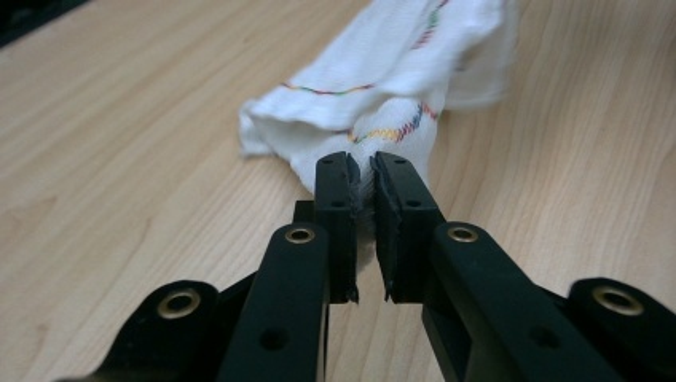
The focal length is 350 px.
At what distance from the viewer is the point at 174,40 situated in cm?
28.7

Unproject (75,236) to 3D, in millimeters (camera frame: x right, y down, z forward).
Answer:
(-142, 24, 186)

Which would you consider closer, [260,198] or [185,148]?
[260,198]

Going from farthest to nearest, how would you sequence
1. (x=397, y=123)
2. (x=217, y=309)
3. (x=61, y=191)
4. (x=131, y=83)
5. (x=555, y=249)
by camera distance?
1. (x=131, y=83)
2. (x=61, y=191)
3. (x=555, y=249)
4. (x=397, y=123)
5. (x=217, y=309)

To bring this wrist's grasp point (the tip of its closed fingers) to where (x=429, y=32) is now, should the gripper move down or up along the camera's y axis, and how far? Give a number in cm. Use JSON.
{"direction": "up", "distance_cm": 7.3}

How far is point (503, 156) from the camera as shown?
0.20m

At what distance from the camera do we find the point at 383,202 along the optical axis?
0.326 ft

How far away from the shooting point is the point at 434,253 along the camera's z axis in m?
0.08

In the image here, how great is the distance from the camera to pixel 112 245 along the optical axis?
0.594ft

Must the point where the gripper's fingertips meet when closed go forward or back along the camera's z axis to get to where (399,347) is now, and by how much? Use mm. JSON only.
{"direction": "forward", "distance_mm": 34}

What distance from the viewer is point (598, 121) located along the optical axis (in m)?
0.21

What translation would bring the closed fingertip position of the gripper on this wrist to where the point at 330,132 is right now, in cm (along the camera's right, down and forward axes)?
(-1.3, -3.0, 5.7)

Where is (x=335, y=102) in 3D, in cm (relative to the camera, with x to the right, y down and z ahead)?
(-0.1, -4.5, 17.5)

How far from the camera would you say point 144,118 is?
9.26 inches

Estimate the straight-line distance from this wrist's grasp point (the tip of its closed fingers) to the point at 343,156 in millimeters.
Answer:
18

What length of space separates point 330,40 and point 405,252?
233 mm

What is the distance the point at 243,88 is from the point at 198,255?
129 mm

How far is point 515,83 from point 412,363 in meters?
0.20

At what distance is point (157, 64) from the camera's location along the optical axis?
0.883 ft

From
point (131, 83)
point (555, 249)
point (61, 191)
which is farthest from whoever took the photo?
point (131, 83)

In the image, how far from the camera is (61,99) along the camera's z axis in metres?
0.25

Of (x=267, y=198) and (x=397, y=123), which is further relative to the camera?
(x=267, y=198)

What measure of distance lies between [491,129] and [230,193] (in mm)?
162

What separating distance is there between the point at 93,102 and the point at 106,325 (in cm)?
16.9

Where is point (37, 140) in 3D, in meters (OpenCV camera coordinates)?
(-0.201, -0.034, 0.229)

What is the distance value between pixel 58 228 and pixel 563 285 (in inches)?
10.26

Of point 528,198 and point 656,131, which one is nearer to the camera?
point 528,198
